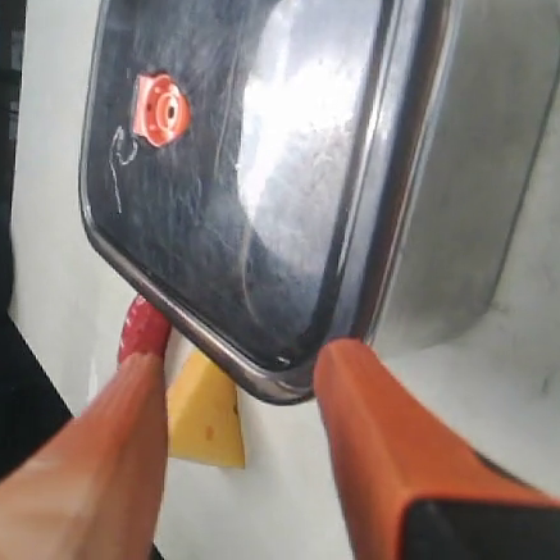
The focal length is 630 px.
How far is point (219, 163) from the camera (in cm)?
21.3
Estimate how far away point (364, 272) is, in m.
0.161
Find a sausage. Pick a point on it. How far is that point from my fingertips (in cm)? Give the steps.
Where the fingertips would meet: pixel (251, 402), depth ≈ 12.0 cm
Sausage: pixel (139, 327), depth ≈ 41.1 cm
Ahead = object depth - fingertip depth = 41.1 - 12.0 = 29.1 cm
Right of the fingertips ≈ -6.9 cm
Down from the fingertips ≈ 3.3 cm
Distance = sqrt(ahead^2 + right^2 + down^2) = sqrt(29.1^2 + (-6.9)^2 + 3.3^2) = 30.1 cm
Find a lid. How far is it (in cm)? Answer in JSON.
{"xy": [258, 163], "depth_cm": 19.5}
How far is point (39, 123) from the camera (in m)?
0.730
